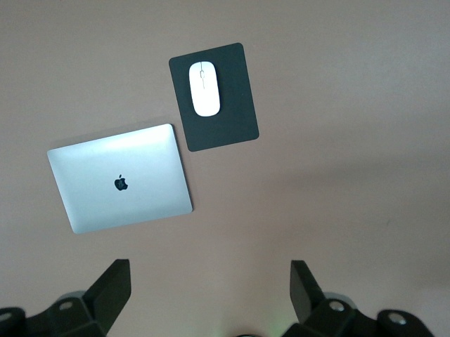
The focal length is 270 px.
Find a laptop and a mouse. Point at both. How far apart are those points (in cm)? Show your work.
Laptop: pixel (124, 179), depth ≈ 63.5 cm
Mouse: pixel (202, 71), depth ≈ 57.3 cm
Gap across the image ≈ 29.6 cm
Depth gap = 63.5 - 57.3 = 6.2 cm
Distance = √(gap across the image² + depth gap²) = √(29.6² + 6.2²) = 30.2 cm
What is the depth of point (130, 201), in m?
0.65
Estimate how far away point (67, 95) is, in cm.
61.1
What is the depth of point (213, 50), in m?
0.58
